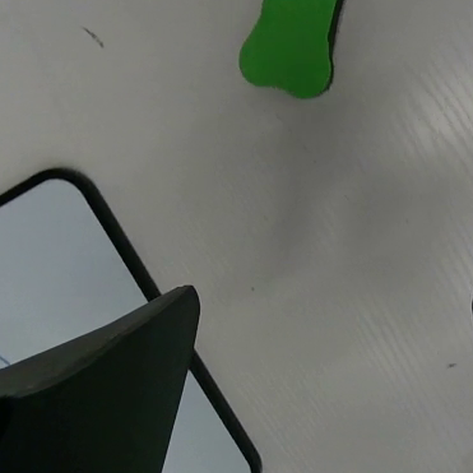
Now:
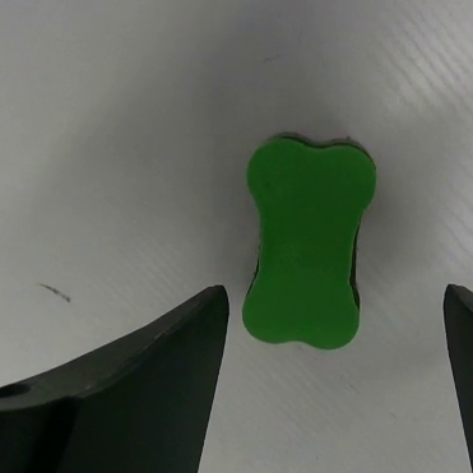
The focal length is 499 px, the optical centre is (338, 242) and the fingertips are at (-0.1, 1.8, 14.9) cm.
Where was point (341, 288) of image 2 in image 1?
[319, 43]
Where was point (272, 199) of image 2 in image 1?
out of view
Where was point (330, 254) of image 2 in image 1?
[316, 10]
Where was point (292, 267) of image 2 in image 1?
[285, 18]
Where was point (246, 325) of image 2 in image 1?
[240, 67]
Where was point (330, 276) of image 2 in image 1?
[314, 31]
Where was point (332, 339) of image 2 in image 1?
[305, 91]
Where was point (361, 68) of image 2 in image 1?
out of view
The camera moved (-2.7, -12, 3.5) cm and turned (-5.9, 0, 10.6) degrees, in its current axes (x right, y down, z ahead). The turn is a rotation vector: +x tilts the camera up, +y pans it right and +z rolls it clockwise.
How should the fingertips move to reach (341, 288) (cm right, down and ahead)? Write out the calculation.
Match in image 1: (319, 43)
Lens distortion: small
Corrected for the turn = (319, 43) rotated by (5.9, 0, -10.6) degrees = (275, -12)
Disparity in y = -12 − 288 = -300 px
Pixels from centre = -12 − 242 = -254 px
Depth = (focal length × move down − pixels from centre × move ahead) ÷ disparity = (499 × (-12) − (-254) × 3.5) ÷ (-300) = (-5988 − (-889)) ÷ (-300) = -5099 ÷ (-300) = 17.0 cm
Right of the camera = (x − centre x) × depth ÷ focal length = (341 − 338) × 17.0 ÷ 499 = 0.1 cm
Down from the camera = (y − centre y) × depth ÷ focal length = (288 − 242) × 17.0 ÷ 499 = 1.6 cm
From the fingertips = (right, down, depth) − fingertips = (0.1, 1.6, 17.0) − (-0.1, 1.8, 14.9) = (0.2, -0.2, 2.1) cm
If I closed now, would that point be between the fingertips? maybe
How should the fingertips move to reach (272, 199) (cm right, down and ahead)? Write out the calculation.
Match in image 1: out of view, so can't triangulate
Depth ≈ 16.0 cm
Right of the camera = (x − centre x) × depth ÷ focal length = (272 − 338) × 16.0 ÷ 499 = -2.1 cm
Down from the camera = (y − centre y) × depth ÷ focal length = (199 − 242) × 16.0 ÷ 499 = -1.4 cm
From the fingertips = (right, down, depth) − fingertips = (-2.1, -1.4, 16.0) − (-0.1, 1.8, 14.9) = (-2.0, -3.2, 1.1) cm
If I closed now, would that point be between the fingertips? no
